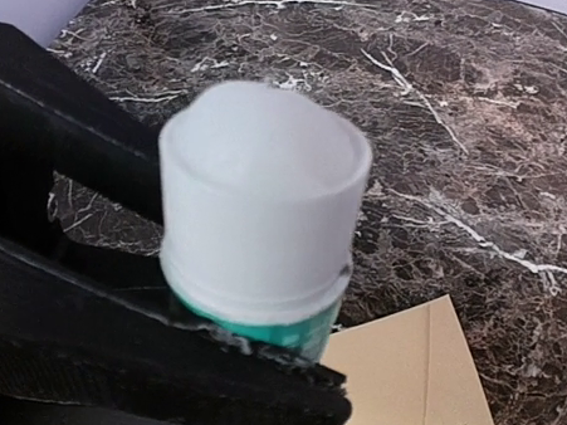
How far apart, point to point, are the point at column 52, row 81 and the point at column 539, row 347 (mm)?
350

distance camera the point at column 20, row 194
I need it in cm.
7.5

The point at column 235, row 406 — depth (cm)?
4.6

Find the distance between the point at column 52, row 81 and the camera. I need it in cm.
6.1

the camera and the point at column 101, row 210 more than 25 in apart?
no

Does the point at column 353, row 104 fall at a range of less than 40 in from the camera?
yes

